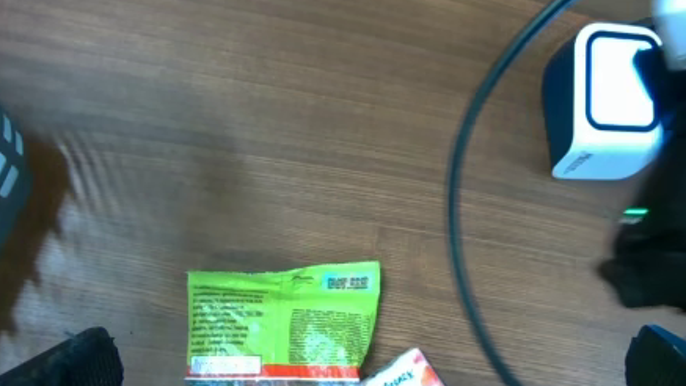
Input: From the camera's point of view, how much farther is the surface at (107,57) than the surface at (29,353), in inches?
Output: About 3.0 inches
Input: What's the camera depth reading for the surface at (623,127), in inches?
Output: About 16.3 inches
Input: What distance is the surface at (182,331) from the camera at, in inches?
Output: About 15.1 inches
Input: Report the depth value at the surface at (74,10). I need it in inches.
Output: About 17.9 inches
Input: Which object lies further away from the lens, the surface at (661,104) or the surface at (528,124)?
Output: The surface at (528,124)
